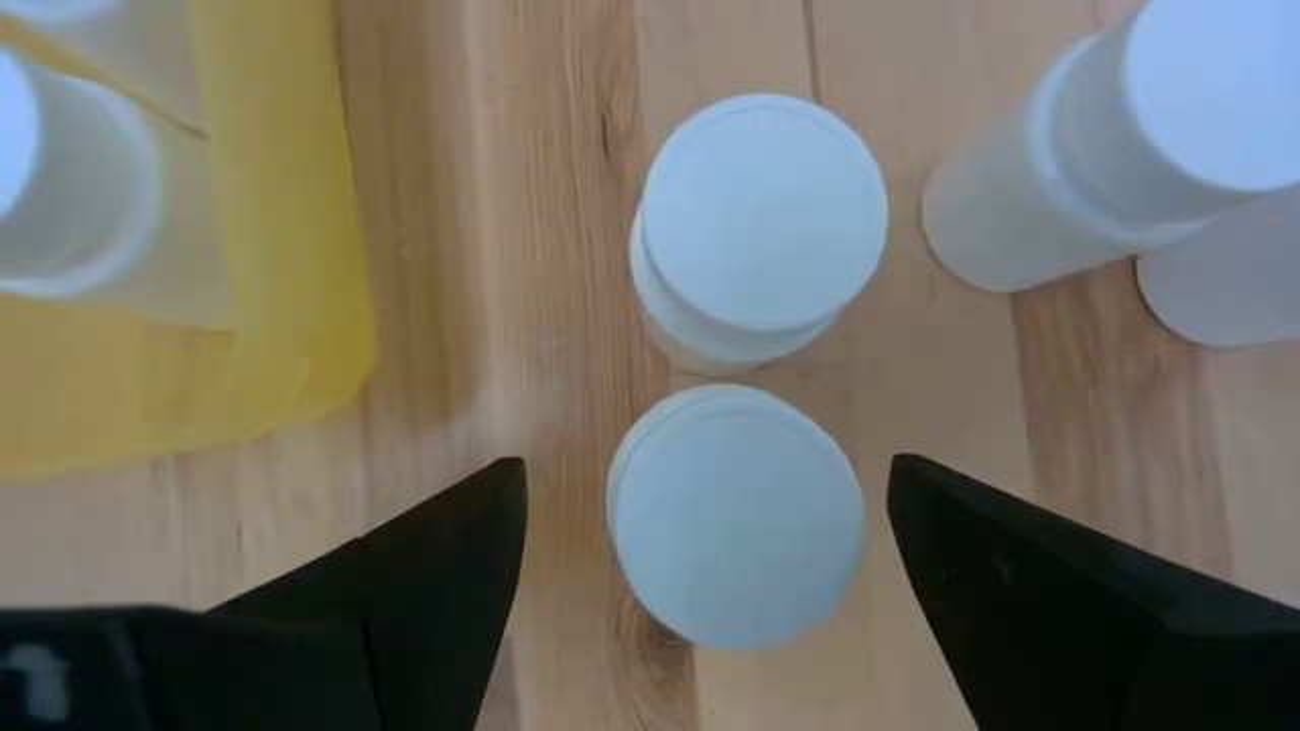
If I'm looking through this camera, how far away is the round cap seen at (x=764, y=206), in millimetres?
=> 94
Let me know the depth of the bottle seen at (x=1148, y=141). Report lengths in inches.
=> 3.8
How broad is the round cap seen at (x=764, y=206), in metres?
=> 0.035
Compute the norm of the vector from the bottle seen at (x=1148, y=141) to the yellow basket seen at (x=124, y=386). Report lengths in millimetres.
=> 221
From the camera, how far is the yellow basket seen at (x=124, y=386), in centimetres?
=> 16.4
